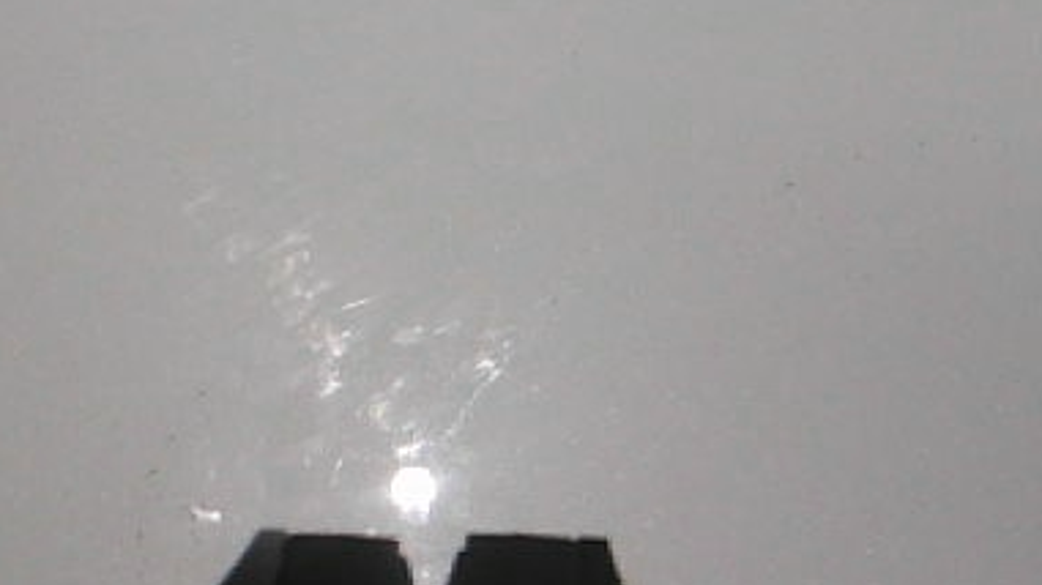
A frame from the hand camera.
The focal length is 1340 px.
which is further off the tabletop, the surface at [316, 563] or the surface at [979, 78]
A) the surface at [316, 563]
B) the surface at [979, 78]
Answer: A
